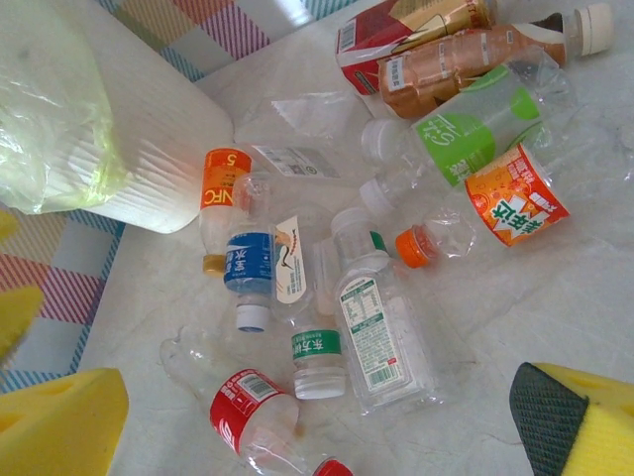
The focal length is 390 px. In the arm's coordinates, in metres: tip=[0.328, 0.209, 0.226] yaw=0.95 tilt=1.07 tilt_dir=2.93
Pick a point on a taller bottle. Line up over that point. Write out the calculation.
Taller bottle: pixel (472, 129)
Going straight down, the gripper lands at: (517, 417)
Offset right in the picture ≈ 0.025 m (measured parallel to the ground, though from here the point appears left of the landing spot)
Offset up in the picture ≈ 0.179 m
Picture right, in the arm's axes = (cos(yaw), sin(yaw)) = (cos(0.95), sin(0.95)) = (0.582, 0.813)
Picture up, in the arm's axes = (-sin(yaw), cos(yaw)) = (-0.813, 0.582)
Move = offset right × picture right + offset up × picture up = 0.025 × (0.582, 0.813) + 0.179 × (-0.813, 0.582) = (-0.131, 0.125) m
Goal = tip + move = (0.328, 0.209) + (-0.131, 0.125) = (0.197, 0.334) m
Length of the move = √((-0.131)² + 0.125²) = 0.181 m
Lined up to begin with (within 0.02 m)? 0.181 ≥ 0.02, so no
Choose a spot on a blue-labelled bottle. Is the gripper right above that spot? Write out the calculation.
Blue-labelled bottle: pixel (250, 247)
Going straight down, the gripper lands at: (517, 417)
Offset right in the picture ≈ -0.190 m
Offset up in the picture ≈ 0.153 m
Picture right, in the arm's axes = (cos(yaw), sin(yaw)) = (cos(0.95), sin(0.95)) = (0.582, 0.813)
Picture up, in the arm's axes = (-sin(yaw), cos(yaw)) = (-0.813, 0.582)
Move = offset right × picture right + offset up × picture up = -0.190 × (0.582, 0.813) + 0.153 × (-0.813, 0.582) = (-0.235, -0.065) m
Goal = tip + move = (0.328, 0.209) + (-0.235, -0.065) = (0.093, 0.144) m
Length of the move = √((-0.235)² + (-0.065)²) = 0.244 m
Lined up (within 0.02 m)? 0.244 ≥ 0.02, so no
